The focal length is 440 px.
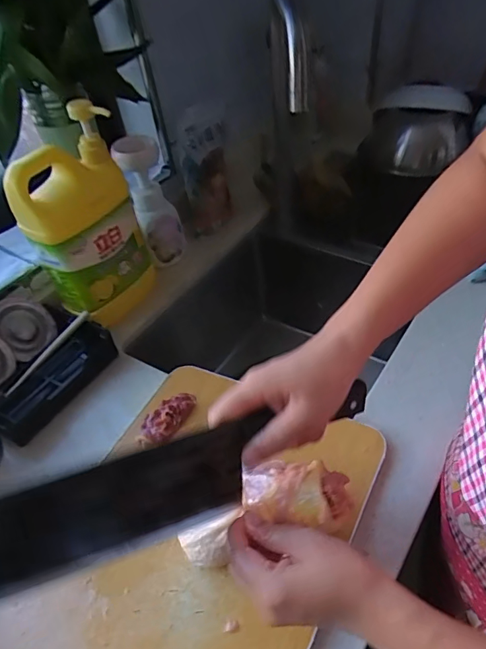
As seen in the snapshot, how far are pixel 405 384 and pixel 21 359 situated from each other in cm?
51.9

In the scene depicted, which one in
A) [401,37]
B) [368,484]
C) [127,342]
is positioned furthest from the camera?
[401,37]

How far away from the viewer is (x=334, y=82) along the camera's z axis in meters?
1.043

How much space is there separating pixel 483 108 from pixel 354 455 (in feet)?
2.577

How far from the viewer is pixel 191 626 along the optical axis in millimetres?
356

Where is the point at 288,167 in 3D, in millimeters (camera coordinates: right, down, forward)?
(91, -259, 894)

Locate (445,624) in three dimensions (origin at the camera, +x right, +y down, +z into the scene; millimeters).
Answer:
(123, 182, 222)

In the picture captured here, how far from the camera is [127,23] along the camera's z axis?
2.319 feet

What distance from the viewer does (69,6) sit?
61.2 cm

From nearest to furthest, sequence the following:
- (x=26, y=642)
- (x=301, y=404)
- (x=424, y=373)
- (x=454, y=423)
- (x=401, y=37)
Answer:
(x=301, y=404) → (x=26, y=642) → (x=454, y=423) → (x=424, y=373) → (x=401, y=37)

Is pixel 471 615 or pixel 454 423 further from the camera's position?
pixel 454 423

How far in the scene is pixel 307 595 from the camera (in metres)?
0.243

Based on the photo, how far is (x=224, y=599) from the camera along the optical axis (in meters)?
0.370

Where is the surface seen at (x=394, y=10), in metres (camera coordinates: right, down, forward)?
(0.301, -0.567, 1.005)

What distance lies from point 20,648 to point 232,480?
0.863 ft

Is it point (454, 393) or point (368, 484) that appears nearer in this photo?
point (368, 484)

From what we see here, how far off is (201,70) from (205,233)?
0.322 metres

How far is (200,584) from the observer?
382 mm

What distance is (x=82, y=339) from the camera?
2.071 ft

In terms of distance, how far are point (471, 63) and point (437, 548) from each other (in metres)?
0.992

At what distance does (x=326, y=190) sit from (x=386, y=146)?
18.0 cm

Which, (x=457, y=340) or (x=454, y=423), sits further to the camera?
(x=457, y=340)

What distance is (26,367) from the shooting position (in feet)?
2.035
